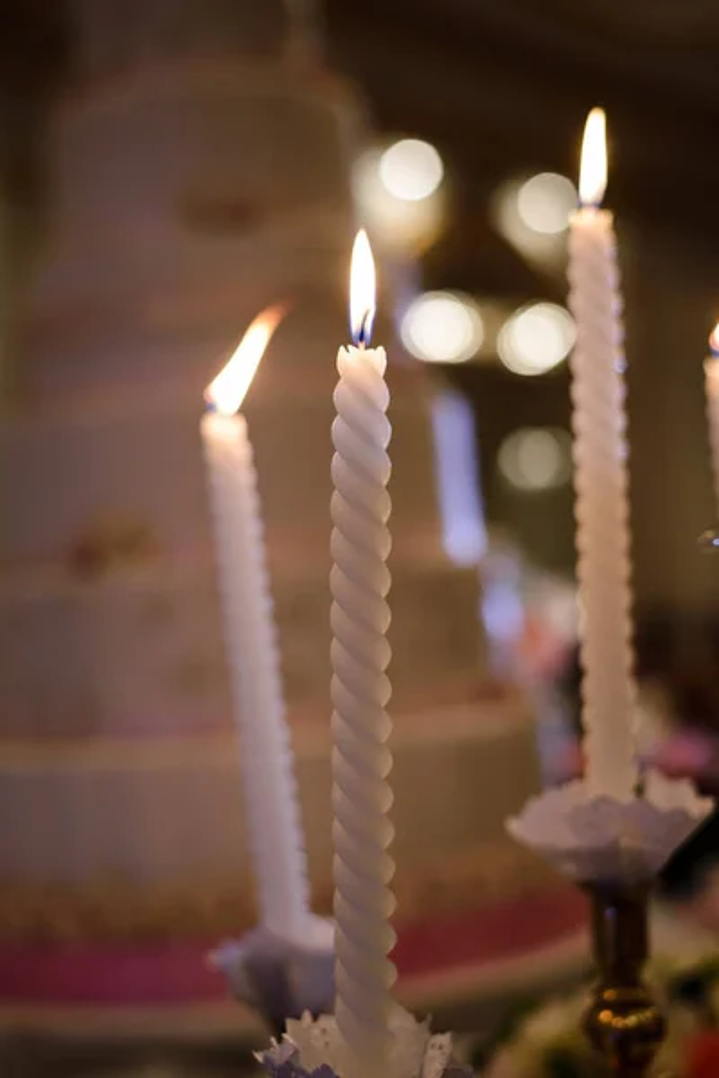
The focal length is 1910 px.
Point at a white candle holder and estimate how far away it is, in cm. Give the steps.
Pixel: (281, 971)
Edge pixels: (216, 967), (333, 971)
Size in the image = √((333 - 216)² + (971 - 967)²) = 117 px
Actual size ≈ 4.6 cm
Depth = focal length · actual size / size in the image = 1910 · 4.6 / 117 = 75.1 cm
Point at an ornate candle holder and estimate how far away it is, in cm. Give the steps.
Pixel: (615, 897)
Edge pixels: (604, 796), (630, 1077)
Size in the image = √((630 - 604)² + (1077 - 796)²) = 282 px
Actual size ≈ 11.0 cm
Depth = focal length · actual size / size in the image = 1910 · 11.0 / 282 = 74.5 cm
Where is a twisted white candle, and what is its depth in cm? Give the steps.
Pixel: (363, 714)
Edge pixels: (358, 353), (363, 1075)
Size in the image = √((363 - 358)² + (1075 - 353)²) = 722 px
Actual size ≈ 24.2 cm
Depth = focal length · actual size / size in the image = 1910 · 24.2 / 722 = 64.0 cm
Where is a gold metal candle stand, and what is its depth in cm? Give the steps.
Pixel: (622, 981)
Edge pixels: (615, 884), (628, 1077)
Size in the image = √((628 - 615)² + (1077 - 884)²) = 193 px
Actual size ≈ 7.6 cm
Depth = focal length · actual size / size in the image = 1910 · 7.6 / 193 = 75.2 cm
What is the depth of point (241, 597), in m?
0.768
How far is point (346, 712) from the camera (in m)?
0.639
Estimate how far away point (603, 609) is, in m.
0.751
